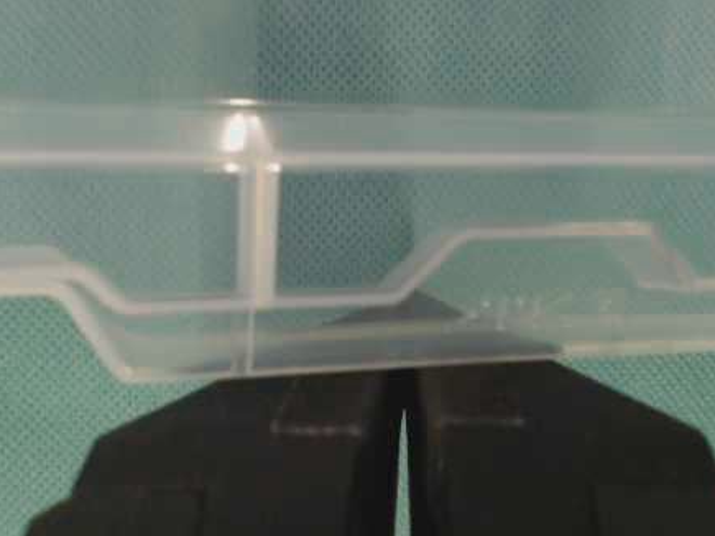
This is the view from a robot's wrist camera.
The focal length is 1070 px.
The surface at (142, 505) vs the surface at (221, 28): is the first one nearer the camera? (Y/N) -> Y
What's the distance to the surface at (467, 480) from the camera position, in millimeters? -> 83mm
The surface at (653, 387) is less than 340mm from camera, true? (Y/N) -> Y
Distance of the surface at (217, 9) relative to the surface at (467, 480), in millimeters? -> 102mm
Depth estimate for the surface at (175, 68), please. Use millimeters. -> 178mm
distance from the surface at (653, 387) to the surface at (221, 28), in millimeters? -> 99mm
